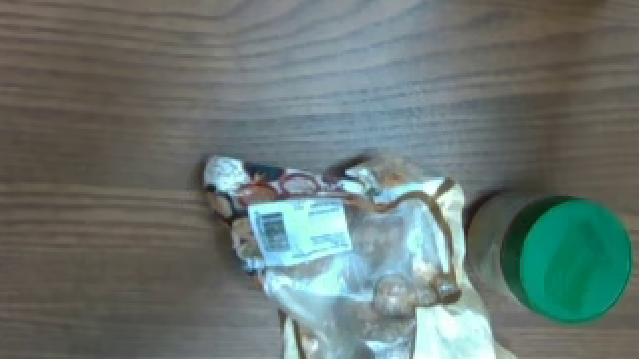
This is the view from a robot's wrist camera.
Input: Real-world size check: the white barcode label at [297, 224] or the jar lid, which is smaller?
Output: The white barcode label.
Input: If the jar lid were picked up and set down at the white barcode label, which way would it have moved across the image: left or right?
Output: Left.
